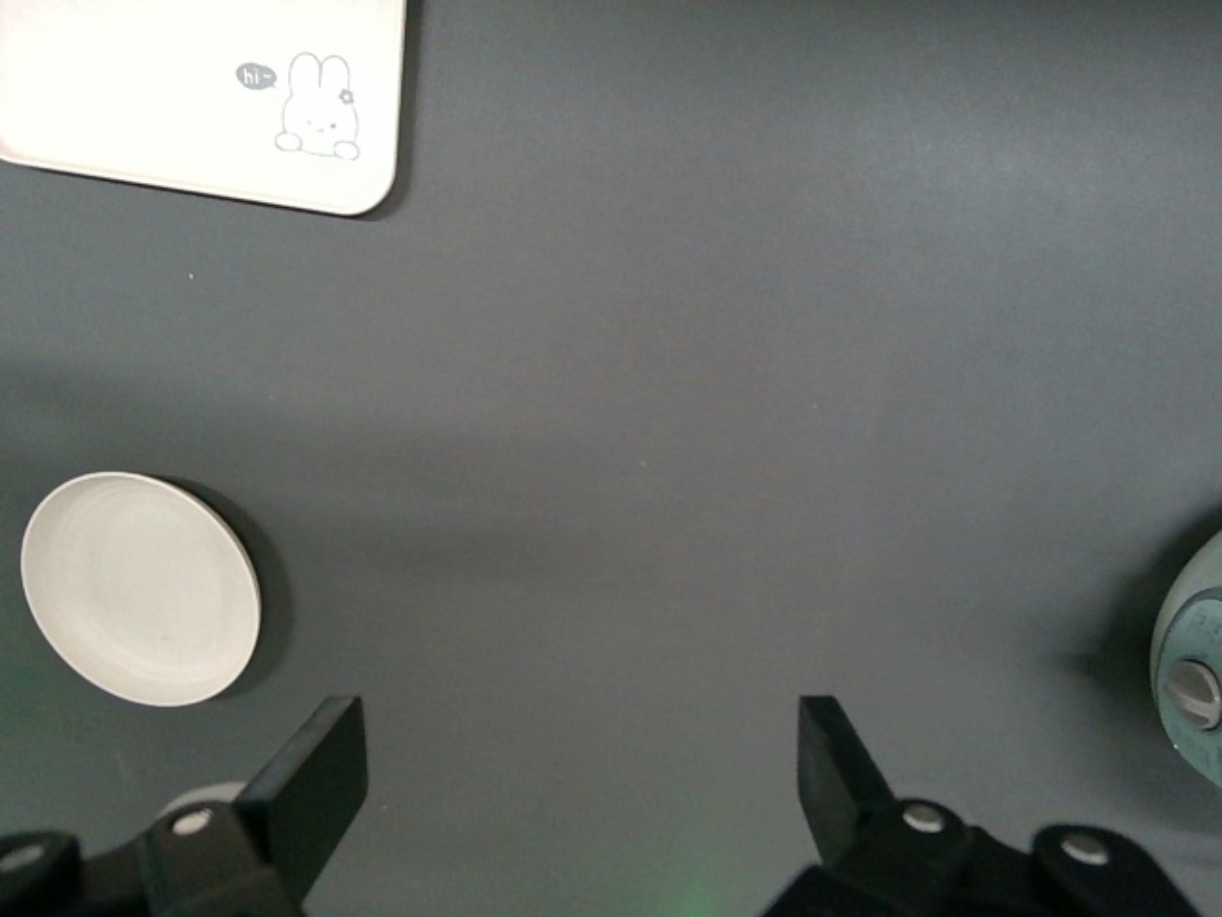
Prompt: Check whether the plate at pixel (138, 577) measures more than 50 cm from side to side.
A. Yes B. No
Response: B. No

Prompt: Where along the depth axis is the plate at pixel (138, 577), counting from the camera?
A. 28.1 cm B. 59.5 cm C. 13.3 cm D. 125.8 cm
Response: B. 59.5 cm

